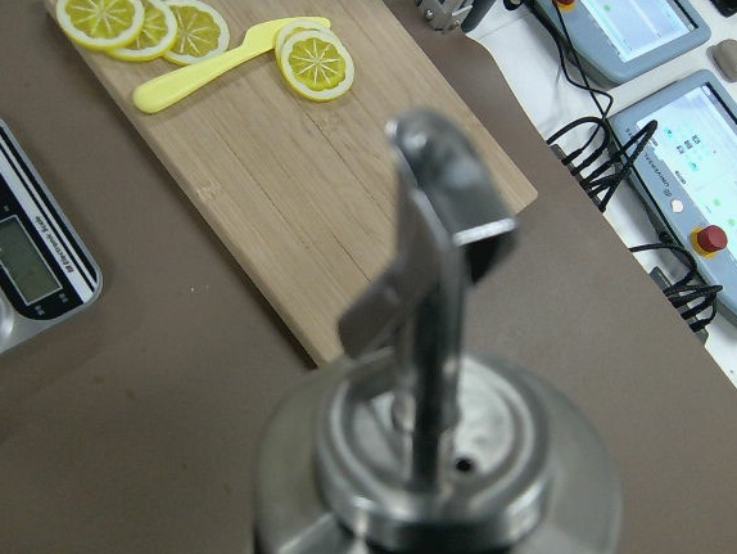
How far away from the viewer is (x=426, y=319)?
0.113 metres

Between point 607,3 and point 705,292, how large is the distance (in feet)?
1.298

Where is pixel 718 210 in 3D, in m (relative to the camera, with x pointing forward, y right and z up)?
(0.694, 0.404, 0.077)

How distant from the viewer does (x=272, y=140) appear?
0.430 m

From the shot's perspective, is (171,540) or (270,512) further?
(171,540)

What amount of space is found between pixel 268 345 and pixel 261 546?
0.277m

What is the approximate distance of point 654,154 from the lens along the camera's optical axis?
689 millimetres

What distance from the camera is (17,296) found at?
339 millimetres

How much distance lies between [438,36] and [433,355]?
1.541ft

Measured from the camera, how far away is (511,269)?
485mm

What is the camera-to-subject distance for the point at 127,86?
404 millimetres

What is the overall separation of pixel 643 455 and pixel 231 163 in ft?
1.269

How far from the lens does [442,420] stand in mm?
128

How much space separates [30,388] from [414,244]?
1.062 ft

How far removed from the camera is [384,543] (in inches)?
4.85

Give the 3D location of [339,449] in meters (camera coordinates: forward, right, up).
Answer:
(0.130, -0.006, -0.038)

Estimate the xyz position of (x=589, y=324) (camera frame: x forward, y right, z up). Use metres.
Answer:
(0.495, 0.183, -0.039)

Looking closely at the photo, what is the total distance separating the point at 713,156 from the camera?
0.722 metres

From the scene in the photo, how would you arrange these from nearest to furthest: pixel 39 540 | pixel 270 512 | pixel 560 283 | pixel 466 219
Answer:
pixel 466 219 → pixel 270 512 → pixel 39 540 → pixel 560 283

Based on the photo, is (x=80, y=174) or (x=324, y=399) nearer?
(x=324, y=399)

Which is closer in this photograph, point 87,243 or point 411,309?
point 411,309

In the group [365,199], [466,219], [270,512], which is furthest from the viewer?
[365,199]

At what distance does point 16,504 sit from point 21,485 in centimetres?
1.0
